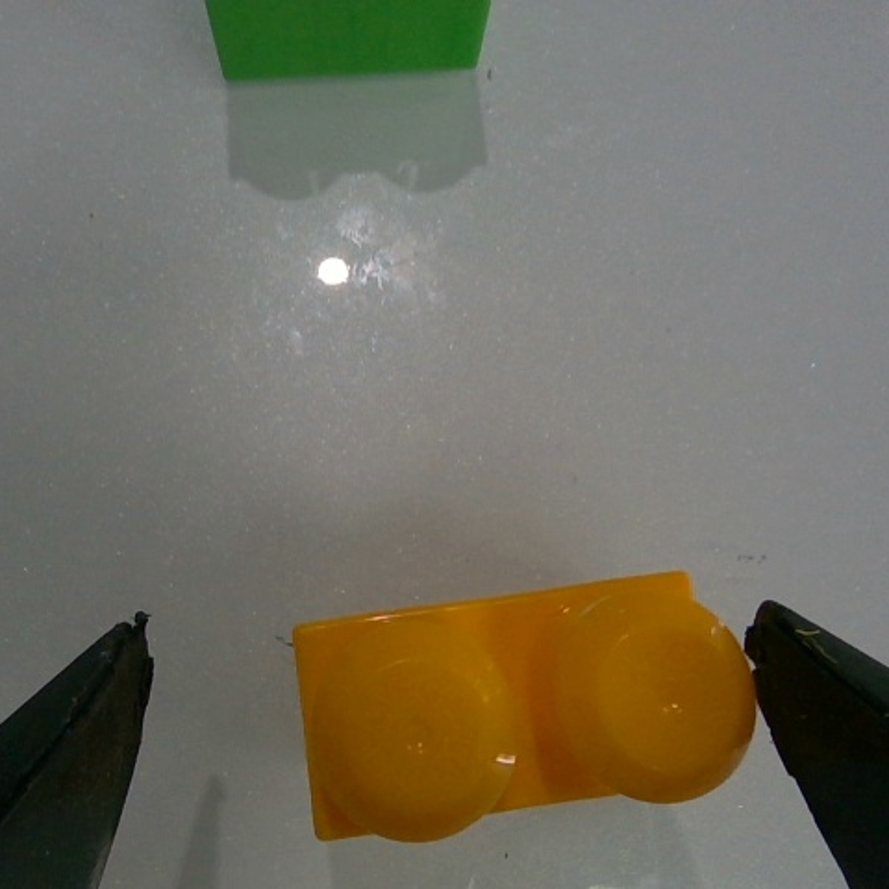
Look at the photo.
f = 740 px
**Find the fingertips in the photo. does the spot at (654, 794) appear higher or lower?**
lower

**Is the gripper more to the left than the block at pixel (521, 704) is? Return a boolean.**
true

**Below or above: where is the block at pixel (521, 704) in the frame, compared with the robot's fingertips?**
below

